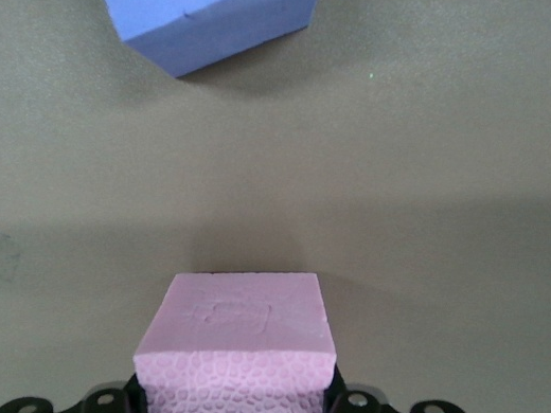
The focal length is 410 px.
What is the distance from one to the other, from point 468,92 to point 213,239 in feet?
0.40

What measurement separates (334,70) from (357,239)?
71 mm

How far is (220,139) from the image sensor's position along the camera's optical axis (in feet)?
0.56

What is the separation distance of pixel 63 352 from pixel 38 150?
0.302 feet

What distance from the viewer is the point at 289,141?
17.1 centimetres

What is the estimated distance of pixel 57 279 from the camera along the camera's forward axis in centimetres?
18.0

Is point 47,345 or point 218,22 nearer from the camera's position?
point 218,22

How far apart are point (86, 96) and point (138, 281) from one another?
81 mm

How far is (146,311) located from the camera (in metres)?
0.18

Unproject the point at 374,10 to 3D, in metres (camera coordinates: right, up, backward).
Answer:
(0.039, 0.077, -0.163)

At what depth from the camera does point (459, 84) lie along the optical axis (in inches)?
6.62

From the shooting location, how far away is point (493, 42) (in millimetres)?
166

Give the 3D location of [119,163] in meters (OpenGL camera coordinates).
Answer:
(-0.066, 0.018, -0.173)

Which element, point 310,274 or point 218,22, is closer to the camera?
point 218,22

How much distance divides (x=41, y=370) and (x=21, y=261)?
0.05 m

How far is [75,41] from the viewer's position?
0.17 metres

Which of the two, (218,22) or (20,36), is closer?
(218,22)

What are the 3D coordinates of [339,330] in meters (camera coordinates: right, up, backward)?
(0.029, -0.056, -0.184)

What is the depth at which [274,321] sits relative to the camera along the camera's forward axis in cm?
13.1

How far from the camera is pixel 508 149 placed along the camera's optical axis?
172mm

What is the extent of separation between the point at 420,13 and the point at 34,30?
154 millimetres
